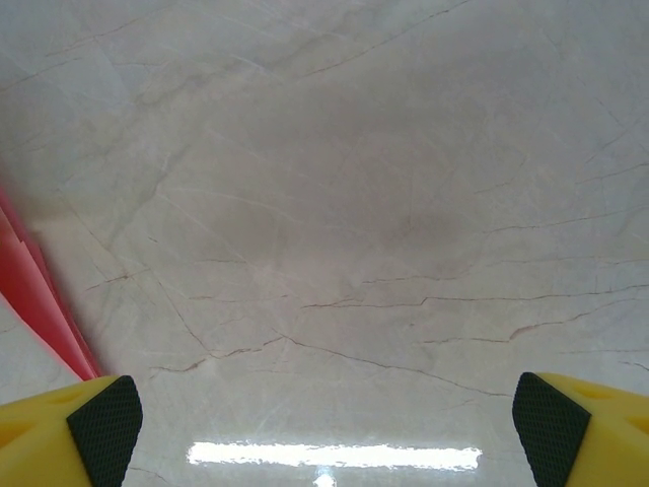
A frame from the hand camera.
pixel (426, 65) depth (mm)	157
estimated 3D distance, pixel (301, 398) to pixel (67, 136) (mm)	170
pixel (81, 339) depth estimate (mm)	196
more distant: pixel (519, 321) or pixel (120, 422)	pixel (519, 321)
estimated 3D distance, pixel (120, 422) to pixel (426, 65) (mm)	156
